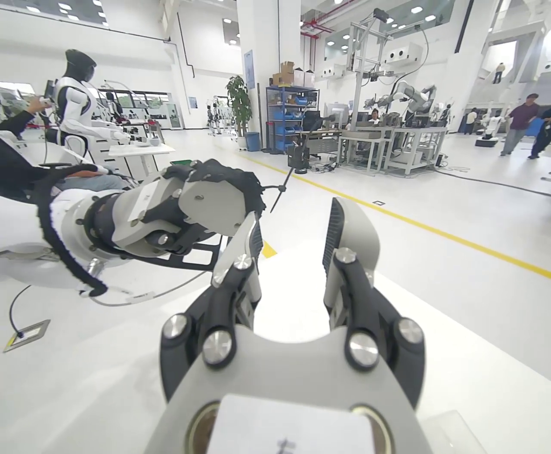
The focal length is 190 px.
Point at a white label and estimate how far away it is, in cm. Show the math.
Pixel: (292, 425)
Opposite edges: (214, 424), (370, 424)
Span in the image = 370 − 214 = 156 px
True span ≈ 3.5 cm
Depth = focal length × true span / span in the image = 190 × 3.5 / 156 = 4.3 cm
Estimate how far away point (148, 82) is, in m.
5.139
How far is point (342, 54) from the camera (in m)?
5.637
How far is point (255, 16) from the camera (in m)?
3.923
